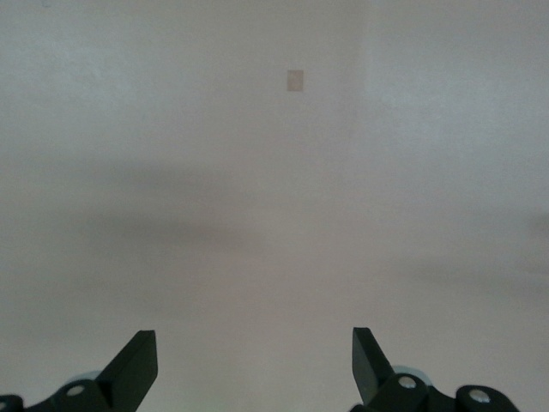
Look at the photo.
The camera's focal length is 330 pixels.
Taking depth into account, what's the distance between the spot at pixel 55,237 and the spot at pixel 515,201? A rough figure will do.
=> 0.74 m
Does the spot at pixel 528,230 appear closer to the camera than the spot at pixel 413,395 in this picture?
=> no
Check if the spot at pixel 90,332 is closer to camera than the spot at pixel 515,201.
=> no
